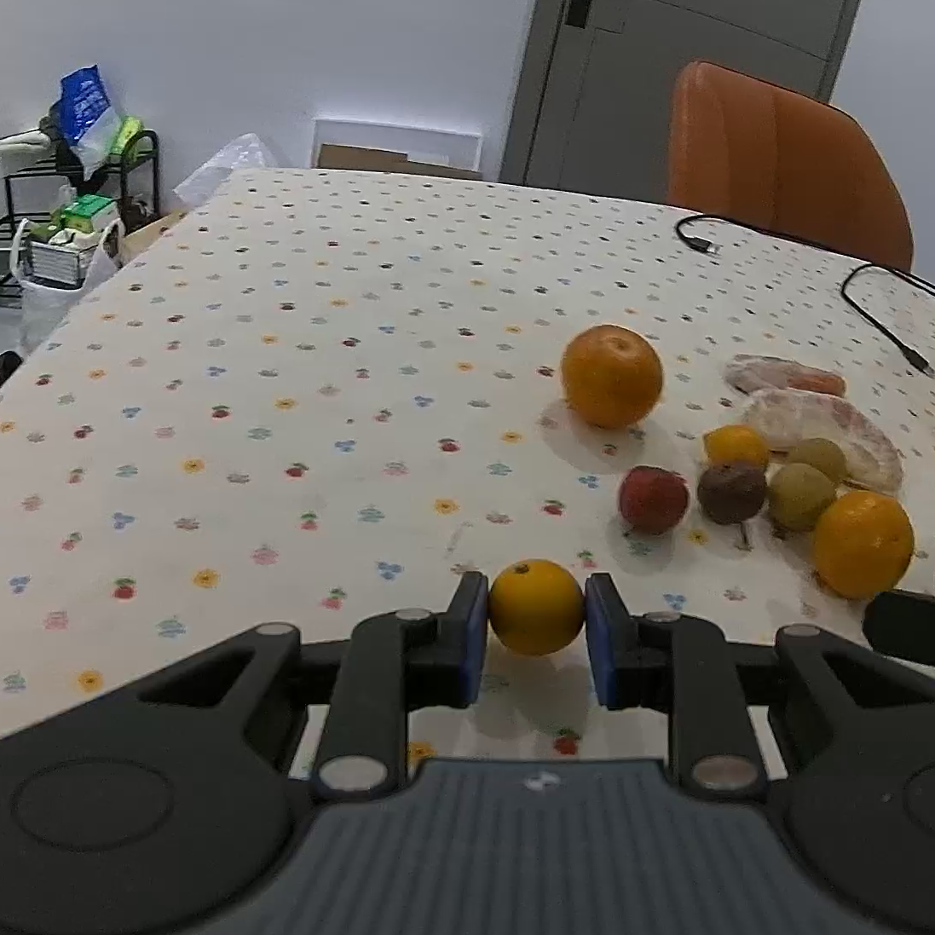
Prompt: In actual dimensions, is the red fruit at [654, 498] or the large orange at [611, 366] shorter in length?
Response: red fruit

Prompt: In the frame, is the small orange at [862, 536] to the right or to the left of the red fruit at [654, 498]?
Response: right

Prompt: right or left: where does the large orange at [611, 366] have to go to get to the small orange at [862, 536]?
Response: right

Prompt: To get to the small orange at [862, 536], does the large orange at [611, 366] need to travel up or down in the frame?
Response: down

